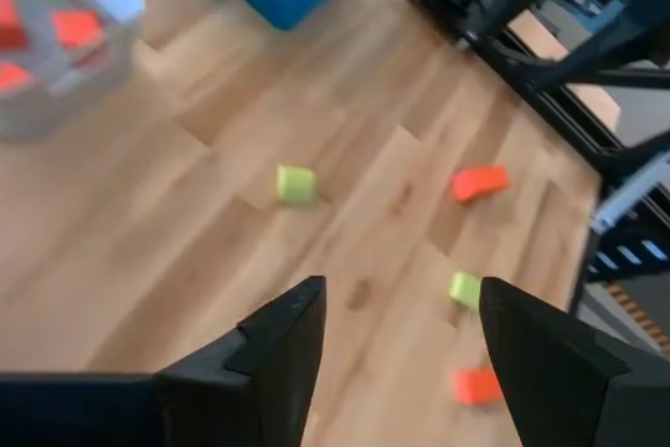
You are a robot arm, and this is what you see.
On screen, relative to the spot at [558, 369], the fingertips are higher.
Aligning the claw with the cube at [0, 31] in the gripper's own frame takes 0.285 meters to the left and 0.090 meters up.
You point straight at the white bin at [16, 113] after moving 0.247 meters to the left and 0.036 meters up.
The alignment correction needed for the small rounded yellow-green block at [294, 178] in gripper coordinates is 0.085 meters to the left and 0.030 meters down.
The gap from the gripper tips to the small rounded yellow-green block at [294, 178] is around 0.287 meters.
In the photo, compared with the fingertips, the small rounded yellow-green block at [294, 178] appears higher.
